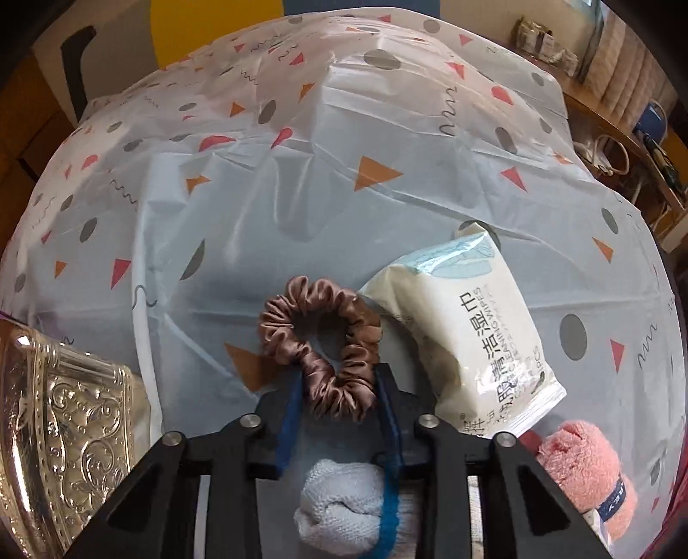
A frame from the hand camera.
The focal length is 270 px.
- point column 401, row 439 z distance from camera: 0.072 metres.
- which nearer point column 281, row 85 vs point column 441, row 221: Point column 441, row 221.
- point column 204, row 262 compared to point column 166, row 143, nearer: Point column 204, row 262.
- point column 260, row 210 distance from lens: 0.137 metres.
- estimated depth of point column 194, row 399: 0.118 metres.
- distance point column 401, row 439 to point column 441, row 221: 0.131 metres.
